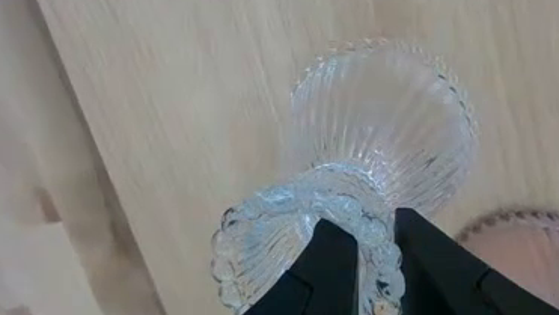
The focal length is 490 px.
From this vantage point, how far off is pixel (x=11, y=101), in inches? approx. 10.8 in
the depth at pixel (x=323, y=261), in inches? approx. 3.1 in
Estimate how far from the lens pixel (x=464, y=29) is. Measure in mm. approx. 170 mm
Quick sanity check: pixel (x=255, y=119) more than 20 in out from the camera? no
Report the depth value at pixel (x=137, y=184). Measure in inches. approx. 8.5 in
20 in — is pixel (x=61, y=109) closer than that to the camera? yes
